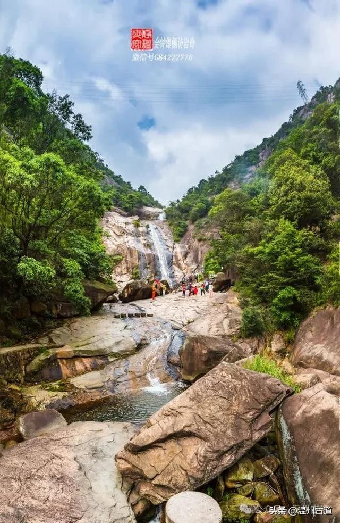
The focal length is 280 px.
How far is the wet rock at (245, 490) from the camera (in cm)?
564.5
